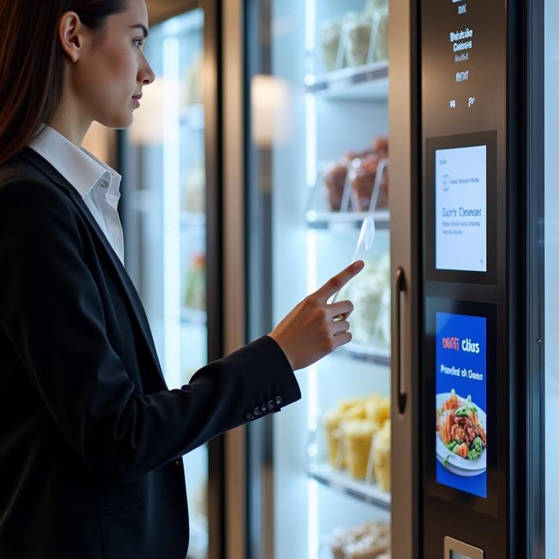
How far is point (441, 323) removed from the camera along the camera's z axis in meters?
1.98

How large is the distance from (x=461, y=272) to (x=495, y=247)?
115mm

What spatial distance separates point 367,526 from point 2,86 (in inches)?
75.7

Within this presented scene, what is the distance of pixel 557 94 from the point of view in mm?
1778

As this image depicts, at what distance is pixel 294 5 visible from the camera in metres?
2.80

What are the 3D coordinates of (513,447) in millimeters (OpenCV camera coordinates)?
(424, 303, 1802)

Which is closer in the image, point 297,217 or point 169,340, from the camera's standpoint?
point 297,217

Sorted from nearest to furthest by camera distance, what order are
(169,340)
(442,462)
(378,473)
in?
(442,462) → (378,473) → (169,340)

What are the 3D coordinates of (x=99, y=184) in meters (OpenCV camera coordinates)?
(-0.28, -0.15, 1.52)

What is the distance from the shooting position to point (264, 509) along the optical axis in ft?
9.34

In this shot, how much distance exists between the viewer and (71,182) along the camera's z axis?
1436 mm

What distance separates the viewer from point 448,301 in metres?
1.96

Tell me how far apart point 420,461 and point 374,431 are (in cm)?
72

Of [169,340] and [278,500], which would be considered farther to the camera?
[169,340]

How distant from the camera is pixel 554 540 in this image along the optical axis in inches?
71.3

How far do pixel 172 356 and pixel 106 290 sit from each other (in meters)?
2.33

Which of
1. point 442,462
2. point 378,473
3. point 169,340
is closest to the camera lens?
point 442,462

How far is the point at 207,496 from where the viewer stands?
10.1ft

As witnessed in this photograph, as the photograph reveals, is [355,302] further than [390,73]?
Yes

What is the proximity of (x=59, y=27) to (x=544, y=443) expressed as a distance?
3.62 ft

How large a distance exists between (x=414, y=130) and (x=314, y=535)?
4.55ft

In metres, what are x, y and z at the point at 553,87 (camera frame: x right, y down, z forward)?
(0.49, -0.34, 1.77)

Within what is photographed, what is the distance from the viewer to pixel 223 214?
2.91 meters
